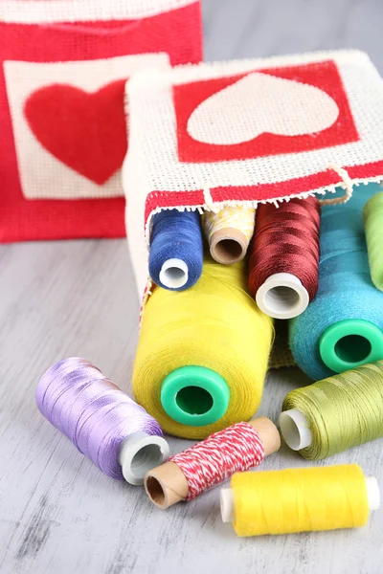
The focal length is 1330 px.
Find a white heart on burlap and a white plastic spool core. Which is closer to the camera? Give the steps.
White heart on burlap: at (261, 110), depth: about 66.2 cm
White plastic spool core: at (232, 499), depth: about 53.3 cm
Depths: 53.3 < 66.2
Answer: white plastic spool core
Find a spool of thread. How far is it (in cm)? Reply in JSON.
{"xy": [202, 353], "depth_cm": 56.6}
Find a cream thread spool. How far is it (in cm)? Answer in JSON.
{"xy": [176, 482], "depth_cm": 54.4}
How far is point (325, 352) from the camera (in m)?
0.599
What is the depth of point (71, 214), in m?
0.758
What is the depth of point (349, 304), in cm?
59.2
